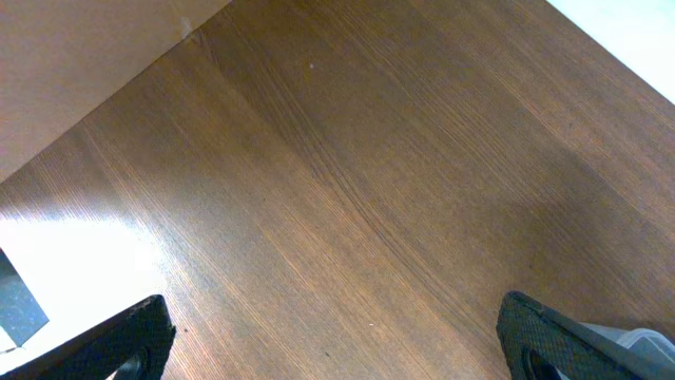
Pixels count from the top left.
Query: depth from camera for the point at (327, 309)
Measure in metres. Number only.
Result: 0.428
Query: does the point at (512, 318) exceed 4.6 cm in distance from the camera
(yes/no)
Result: Yes
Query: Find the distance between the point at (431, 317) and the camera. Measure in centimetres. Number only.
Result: 42.1
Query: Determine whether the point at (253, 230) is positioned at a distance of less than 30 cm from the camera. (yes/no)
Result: No
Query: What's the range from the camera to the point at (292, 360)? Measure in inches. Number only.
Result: 16.4
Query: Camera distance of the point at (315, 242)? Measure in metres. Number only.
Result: 0.445
